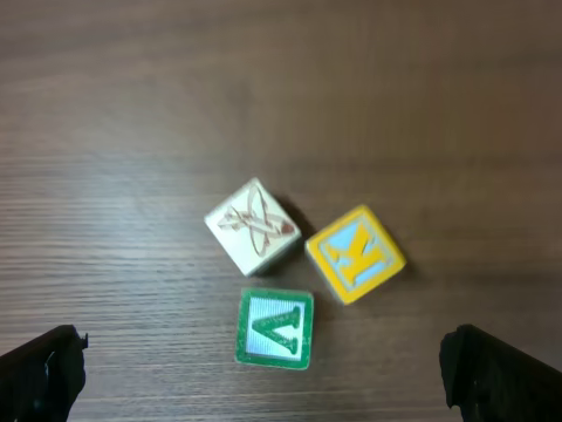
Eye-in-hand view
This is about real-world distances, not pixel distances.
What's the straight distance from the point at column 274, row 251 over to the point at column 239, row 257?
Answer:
15 mm
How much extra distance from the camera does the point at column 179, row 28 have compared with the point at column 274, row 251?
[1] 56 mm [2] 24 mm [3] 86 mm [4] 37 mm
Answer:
[1] 56 mm
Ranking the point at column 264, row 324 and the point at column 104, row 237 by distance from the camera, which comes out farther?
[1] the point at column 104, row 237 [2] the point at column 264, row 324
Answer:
[1] the point at column 104, row 237
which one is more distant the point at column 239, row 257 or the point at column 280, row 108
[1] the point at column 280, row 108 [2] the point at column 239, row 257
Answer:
[1] the point at column 280, row 108
